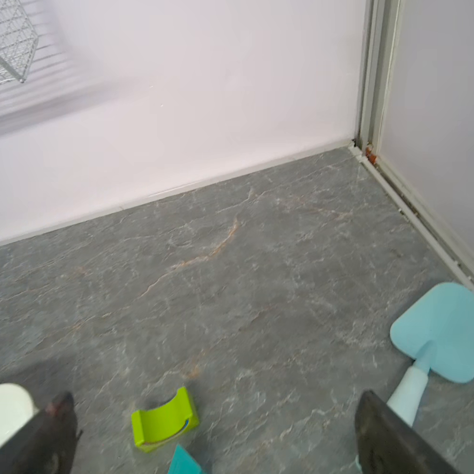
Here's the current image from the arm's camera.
Looking through the wrist camera, on which side of the gripper would you find the green arch: left or right? left
If the gripper's lateral error is its position minus the green arch's, with leftward positive in the camera view, is that error positive or negative? negative
